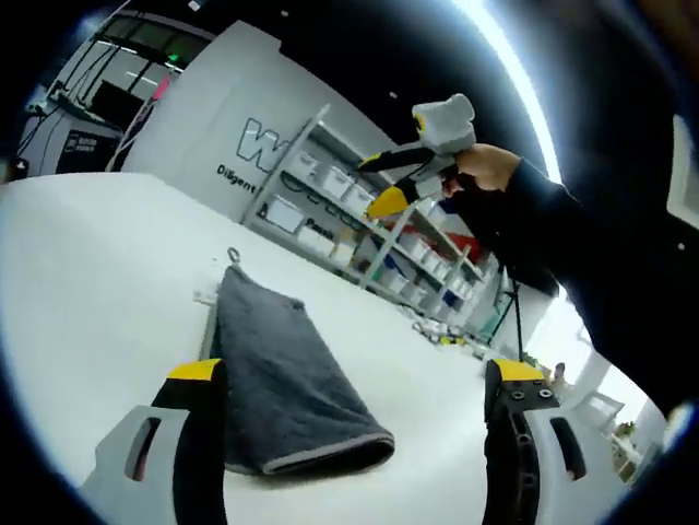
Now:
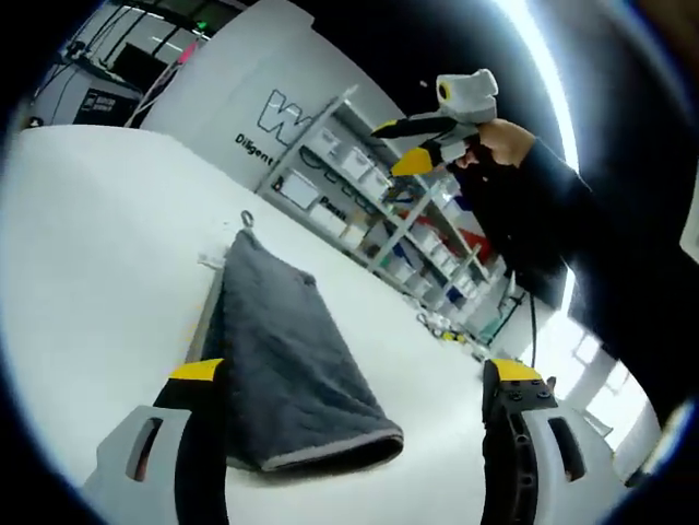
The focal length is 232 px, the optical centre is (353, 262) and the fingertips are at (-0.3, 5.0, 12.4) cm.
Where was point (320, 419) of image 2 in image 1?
[312, 427]
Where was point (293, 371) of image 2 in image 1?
[285, 389]
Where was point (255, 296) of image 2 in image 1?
[245, 325]
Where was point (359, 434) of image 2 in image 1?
[349, 439]
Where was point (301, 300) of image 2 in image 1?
[291, 324]
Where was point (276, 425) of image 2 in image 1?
[272, 435]
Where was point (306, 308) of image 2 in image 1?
[295, 331]
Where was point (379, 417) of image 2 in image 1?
[369, 423]
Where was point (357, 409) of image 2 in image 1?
[347, 417]
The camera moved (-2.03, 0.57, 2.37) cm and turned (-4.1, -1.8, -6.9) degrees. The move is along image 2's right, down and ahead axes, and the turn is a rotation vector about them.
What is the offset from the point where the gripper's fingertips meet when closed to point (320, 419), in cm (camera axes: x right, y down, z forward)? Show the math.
Same point in image 1: (312, 427)
Lens distortion: too large to triangulate
Estimated depth ≈ 13.5 cm
Right of the camera ≈ -2.3 cm
Down from the camera ≈ 11.1 cm
From the fingertips = (right, down, depth) − fingertips = (-2.3, 11.1, 13.5) − (-0.3, 5.0, 12.4) = (-2.0, 6.1, 1.1) cm
Between the fingers? no
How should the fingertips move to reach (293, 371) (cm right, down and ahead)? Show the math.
Same point in image 1: (285, 389)
Lens distortion: too large to triangulate
Estimated depth ≈ 17.2 cm
Right of the camera ≈ -5.0 cm
Down from the camera ≈ 9.0 cm
From the fingertips = (right, down, depth) − fingertips = (-5.0, 9.0, 17.2) − (-0.3, 5.0, 12.4) = (-4.7, 4.0, 4.8) cm
Between the fingers? no
